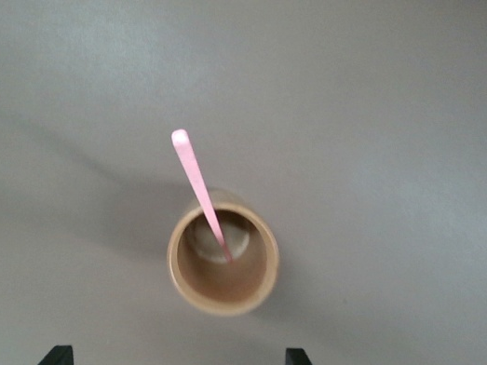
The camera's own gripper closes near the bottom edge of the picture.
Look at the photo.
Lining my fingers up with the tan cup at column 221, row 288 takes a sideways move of 1 inch to the right.
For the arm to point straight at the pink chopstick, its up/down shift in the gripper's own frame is 4 inches up.
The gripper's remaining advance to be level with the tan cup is 6 inches.
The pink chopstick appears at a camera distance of 6 inches.
